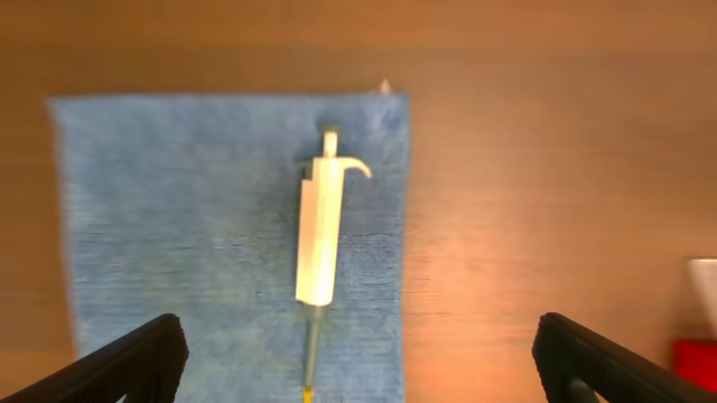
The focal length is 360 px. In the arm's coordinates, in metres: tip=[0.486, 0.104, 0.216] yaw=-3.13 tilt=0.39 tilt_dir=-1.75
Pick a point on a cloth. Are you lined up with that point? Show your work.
Cloth: pixel (183, 171)
Where the gripper would land: (347, 221)
Error right in the image ≈ -0.145 m
Error up in the image ≈ 0.042 m
Image right, in the arm's axes = (cos(yaw), sin(yaw)) = (cos(-3.13), sin(-3.13)) = (-1.000, -0.012)
Image up, in the arm's axes = (-sin(yaw), cos(yaw)) = (0.012, -1.000)
Move = error right * image right + error up * image up = -0.145 * (-1.000, -0.012) + 0.042 * (0.012, -1.000) = (0.146, -0.040) m
Target = tip + move = (0.486, 0.104) + (0.146, -0.040) = (0.632, 0.064) m
Length of the move = sqrt(0.146^2 + (-0.040)^2) = 0.151 m
Lined up (within 0.02 m)? 0.151 >= 0.02, so no
